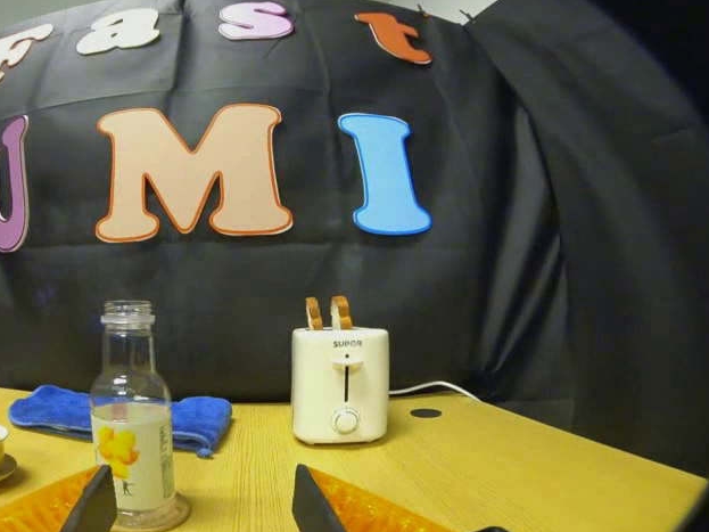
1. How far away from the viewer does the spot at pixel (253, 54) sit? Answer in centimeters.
71.0 cm
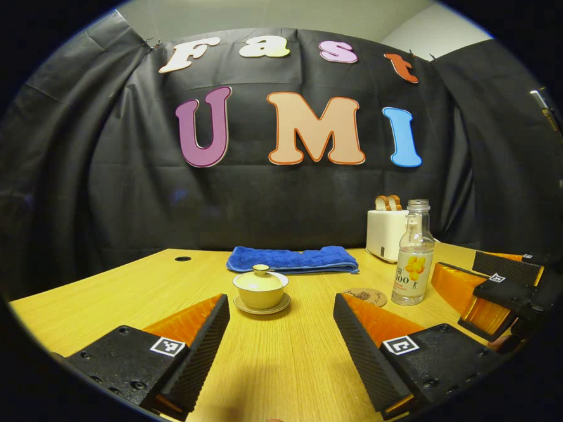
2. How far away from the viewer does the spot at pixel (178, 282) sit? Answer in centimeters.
37.7 cm
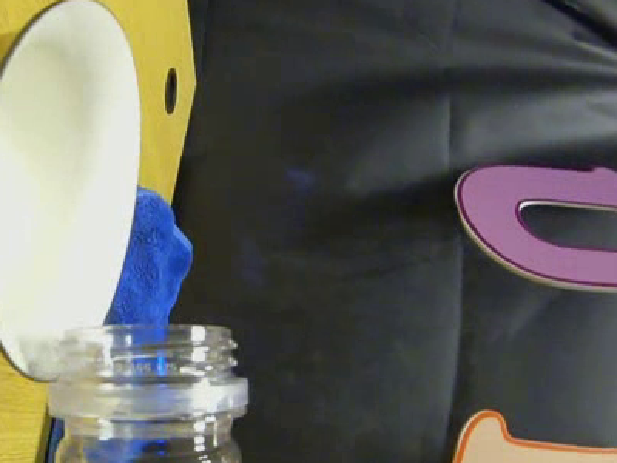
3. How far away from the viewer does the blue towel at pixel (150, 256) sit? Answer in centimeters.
37.6 cm
